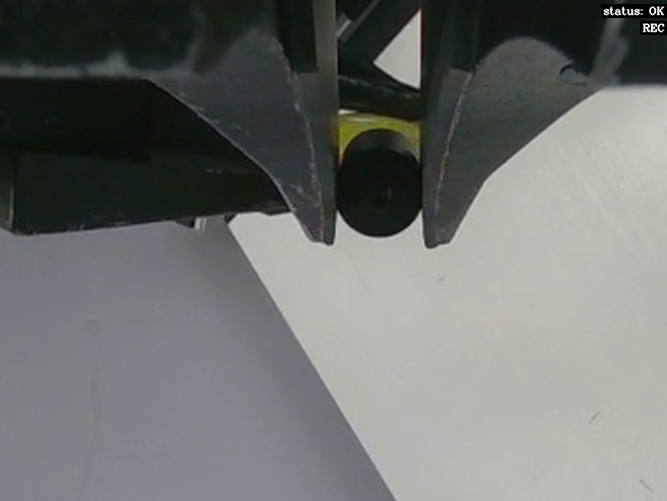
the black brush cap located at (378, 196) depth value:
13.1 centimeters
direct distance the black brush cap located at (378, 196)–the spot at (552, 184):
48.9 centimeters
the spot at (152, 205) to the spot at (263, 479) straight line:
65.2 centimeters
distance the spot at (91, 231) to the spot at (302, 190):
78.0 centimeters
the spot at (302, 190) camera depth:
11.5 centimeters
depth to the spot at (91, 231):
85.3 centimeters
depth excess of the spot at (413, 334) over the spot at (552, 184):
14.4 centimeters
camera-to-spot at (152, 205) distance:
22.2 centimeters
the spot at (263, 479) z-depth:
82.2 centimeters
